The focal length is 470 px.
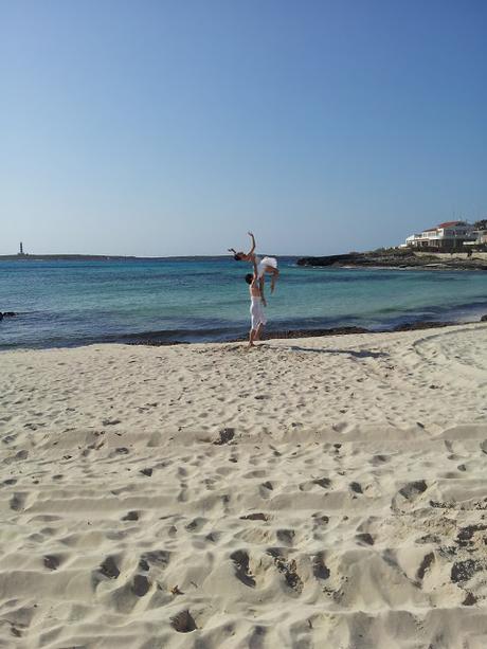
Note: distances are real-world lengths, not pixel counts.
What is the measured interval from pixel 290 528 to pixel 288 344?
781 cm

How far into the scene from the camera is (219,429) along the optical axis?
214 inches

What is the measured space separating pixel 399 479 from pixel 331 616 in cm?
182

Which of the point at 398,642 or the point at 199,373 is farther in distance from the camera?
the point at 199,373

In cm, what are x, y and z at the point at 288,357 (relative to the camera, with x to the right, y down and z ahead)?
(91, 66, 954)

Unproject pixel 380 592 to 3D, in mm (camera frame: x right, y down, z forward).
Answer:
(789, 1541, 2715)

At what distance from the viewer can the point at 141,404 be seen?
6492 millimetres

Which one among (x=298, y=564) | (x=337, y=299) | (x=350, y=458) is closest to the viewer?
(x=298, y=564)

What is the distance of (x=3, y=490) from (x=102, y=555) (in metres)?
1.52

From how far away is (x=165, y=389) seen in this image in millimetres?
7332

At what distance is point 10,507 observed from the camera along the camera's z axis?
12.4 ft

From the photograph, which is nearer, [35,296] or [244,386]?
[244,386]

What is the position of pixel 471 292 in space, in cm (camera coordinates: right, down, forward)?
(1429, -199, 2955)

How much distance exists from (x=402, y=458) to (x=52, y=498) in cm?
321

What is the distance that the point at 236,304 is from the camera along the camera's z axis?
24469 millimetres

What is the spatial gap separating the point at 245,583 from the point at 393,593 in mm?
856

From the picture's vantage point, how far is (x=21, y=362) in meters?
9.70

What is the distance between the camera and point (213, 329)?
54.1ft

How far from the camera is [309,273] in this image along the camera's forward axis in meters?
62.0

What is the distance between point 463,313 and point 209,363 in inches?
585

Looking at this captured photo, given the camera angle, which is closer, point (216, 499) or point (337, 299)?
point (216, 499)

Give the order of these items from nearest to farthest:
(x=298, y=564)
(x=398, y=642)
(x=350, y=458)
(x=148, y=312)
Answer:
1. (x=398, y=642)
2. (x=298, y=564)
3. (x=350, y=458)
4. (x=148, y=312)

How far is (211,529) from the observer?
3385mm
